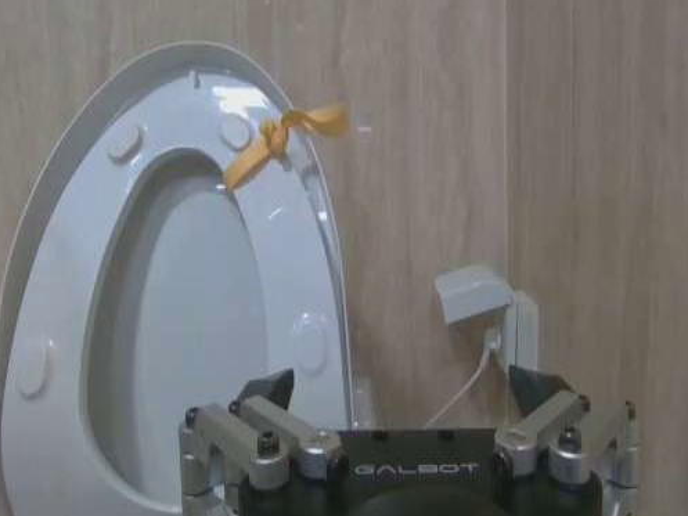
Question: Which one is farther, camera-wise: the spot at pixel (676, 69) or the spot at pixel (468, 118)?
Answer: I think the spot at pixel (468, 118).

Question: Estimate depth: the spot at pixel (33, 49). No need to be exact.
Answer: 0.75 m or so.

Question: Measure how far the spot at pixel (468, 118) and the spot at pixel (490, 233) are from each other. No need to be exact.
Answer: Looks like 0.15 m.

